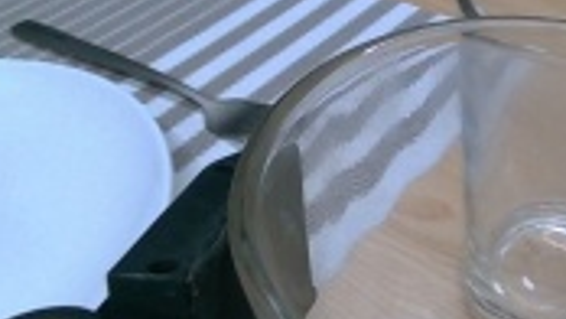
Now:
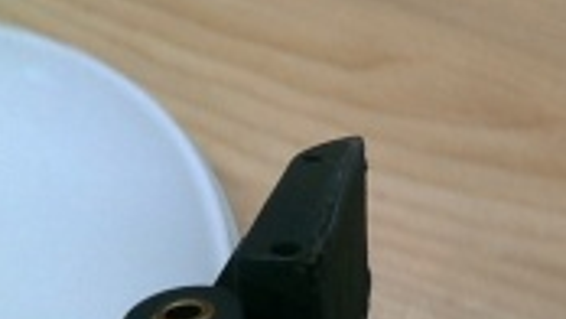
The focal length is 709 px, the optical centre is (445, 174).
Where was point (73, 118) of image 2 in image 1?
out of view
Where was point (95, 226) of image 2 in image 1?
out of view
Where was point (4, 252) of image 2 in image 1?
out of view
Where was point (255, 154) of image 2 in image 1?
out of view
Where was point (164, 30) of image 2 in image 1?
out of view
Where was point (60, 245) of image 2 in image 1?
out of view
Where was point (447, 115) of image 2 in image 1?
out of view
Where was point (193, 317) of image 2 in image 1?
on the gripper
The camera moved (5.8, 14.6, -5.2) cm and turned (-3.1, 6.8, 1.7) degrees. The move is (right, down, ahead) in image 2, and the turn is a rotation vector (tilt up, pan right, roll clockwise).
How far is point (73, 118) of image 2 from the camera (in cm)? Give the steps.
Same point in image 1: out of view, so can't triangulate
Estimated depth ≈ 16.5 cm
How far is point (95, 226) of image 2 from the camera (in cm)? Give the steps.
Same point in image 1: out of view, so can't triangulate
Estimated depth ≈ 15.7 cm
